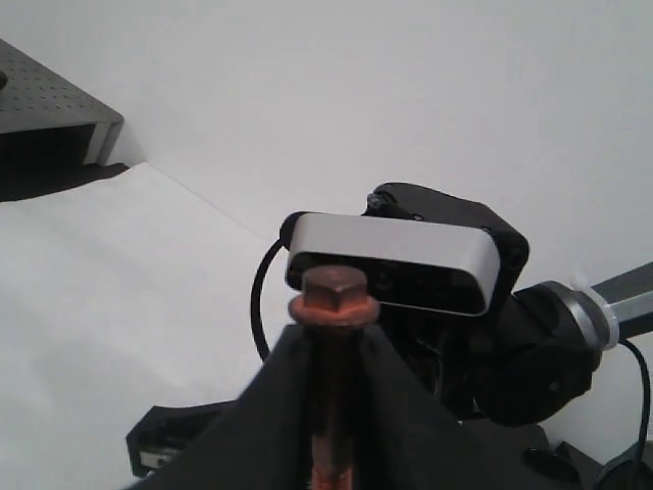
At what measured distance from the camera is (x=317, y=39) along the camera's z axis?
69.4cm

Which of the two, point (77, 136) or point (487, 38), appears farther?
point (77, 136)

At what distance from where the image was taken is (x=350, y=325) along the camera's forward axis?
4.01 inches

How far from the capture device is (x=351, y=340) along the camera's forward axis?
104 millimetres

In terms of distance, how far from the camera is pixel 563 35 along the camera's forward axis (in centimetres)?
62.0

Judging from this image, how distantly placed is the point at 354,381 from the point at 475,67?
62.7cm

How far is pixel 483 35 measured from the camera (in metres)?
0.64

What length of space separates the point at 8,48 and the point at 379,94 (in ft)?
1.91

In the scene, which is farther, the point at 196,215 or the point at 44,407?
the point at 196,215

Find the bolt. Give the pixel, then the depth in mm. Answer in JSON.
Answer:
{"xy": [329, 379], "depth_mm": 104}

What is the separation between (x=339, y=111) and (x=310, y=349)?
642 mm

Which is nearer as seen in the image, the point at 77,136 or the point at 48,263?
the point at 48,263

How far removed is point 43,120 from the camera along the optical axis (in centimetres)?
64.8

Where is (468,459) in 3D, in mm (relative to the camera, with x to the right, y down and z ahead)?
(18, 31, 66)

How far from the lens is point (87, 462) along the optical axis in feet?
1.19

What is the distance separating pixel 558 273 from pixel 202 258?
48.8 cm

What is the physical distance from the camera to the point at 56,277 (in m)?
0.50

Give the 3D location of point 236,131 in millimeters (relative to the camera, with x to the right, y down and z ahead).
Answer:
(-138, -140, 765)
